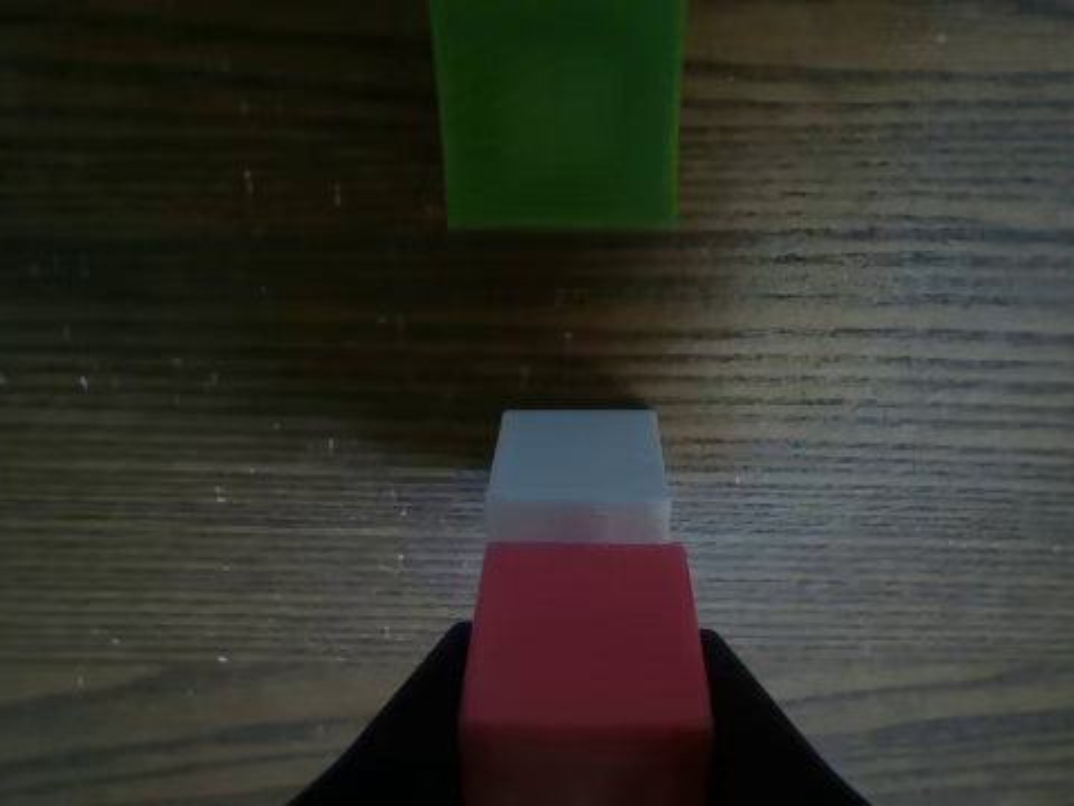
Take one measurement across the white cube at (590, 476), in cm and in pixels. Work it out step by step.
Real size ≈ 2.4 cm
Endpoints: (491, 476), (665, 476)
Size in the image = 665 − 491 = 174 px
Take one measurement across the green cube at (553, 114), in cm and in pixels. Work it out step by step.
Real size ≈ 2.5 cm
Endpoints: (439, 114), (676, 114)
Size in the image = 676 − 439 = 237 px
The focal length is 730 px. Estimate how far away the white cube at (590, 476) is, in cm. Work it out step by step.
Distance = focal length × real size / size in the image = 730 × 2.4 / 174 = 10.1 cm
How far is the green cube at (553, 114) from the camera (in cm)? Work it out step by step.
Distance = focal length × real size / size in the image = 730 × 2.5 / 237 = 7.7 cm
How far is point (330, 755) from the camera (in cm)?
6.5
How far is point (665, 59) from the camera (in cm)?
7.4
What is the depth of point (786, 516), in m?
0.133
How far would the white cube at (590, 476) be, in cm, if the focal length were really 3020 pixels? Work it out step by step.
Distance = focal length × real size / size in the image = 3020 × 2.4 / 174 = 41.7 cm
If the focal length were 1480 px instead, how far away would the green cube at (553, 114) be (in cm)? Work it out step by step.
Distance = focal length × real size / size in the image = 1480 × 2.5 / 237 = 15.6 cm
